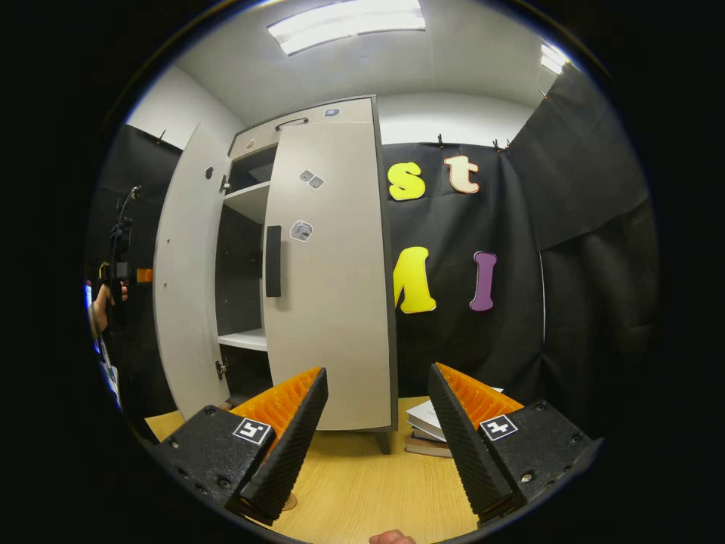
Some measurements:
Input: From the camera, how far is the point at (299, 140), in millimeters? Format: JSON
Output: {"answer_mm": 470}
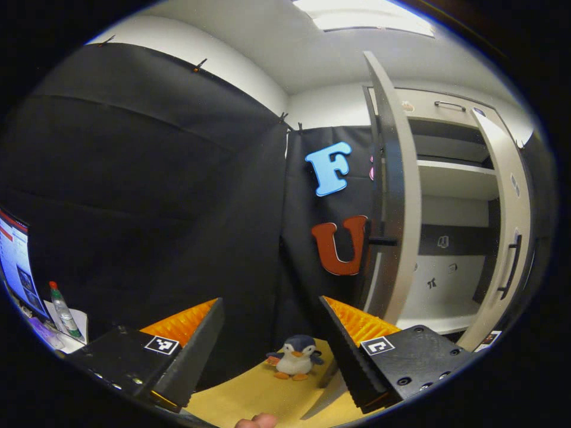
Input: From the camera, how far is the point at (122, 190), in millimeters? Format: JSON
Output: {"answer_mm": 396}
